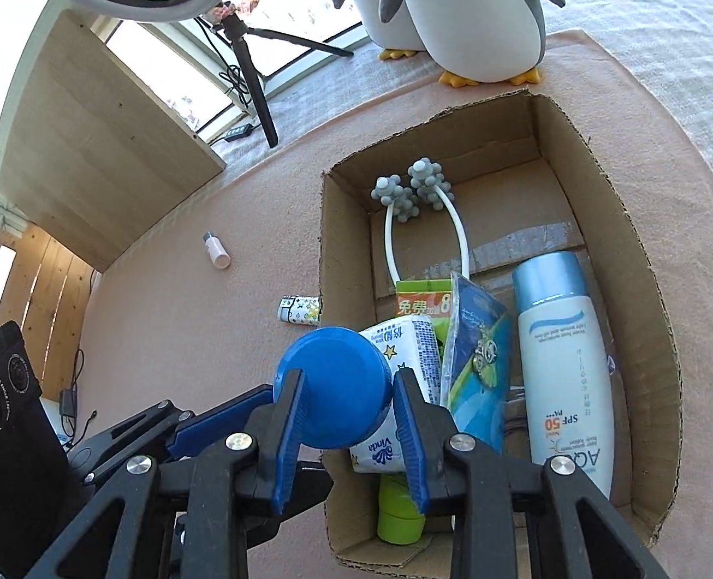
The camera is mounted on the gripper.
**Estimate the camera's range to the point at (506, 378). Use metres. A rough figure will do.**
0.17

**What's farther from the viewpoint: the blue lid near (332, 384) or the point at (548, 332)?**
point at (548, 332)

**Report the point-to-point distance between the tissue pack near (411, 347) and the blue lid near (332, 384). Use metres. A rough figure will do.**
0.05

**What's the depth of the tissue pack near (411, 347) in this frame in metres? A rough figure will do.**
0.15

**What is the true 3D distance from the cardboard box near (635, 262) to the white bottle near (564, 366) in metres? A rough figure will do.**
0.06

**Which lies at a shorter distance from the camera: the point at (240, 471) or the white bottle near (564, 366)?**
point at (240, 471)

